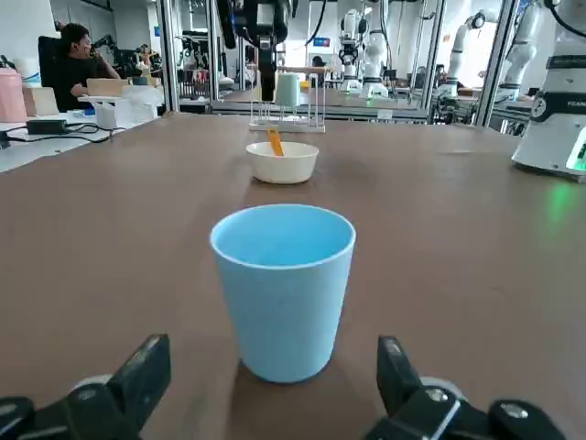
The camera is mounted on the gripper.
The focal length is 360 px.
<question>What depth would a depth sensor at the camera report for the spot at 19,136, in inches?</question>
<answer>33.9 in.</answer>
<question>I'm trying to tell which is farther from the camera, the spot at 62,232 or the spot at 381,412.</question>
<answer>The spot at 62,232.</answer>
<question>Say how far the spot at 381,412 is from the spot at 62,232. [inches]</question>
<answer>14.1 in.</answer>
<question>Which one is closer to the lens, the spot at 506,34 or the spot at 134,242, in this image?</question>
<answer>The spot at 134,242.</answer>
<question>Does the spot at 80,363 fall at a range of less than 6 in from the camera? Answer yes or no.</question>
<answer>No.</answer>
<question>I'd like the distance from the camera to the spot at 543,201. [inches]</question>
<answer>21.0 in.</answer>
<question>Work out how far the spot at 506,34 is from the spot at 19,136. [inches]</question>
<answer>59.1 in.</answer>
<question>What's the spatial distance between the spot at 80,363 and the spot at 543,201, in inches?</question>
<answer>24.1 in.</answer>
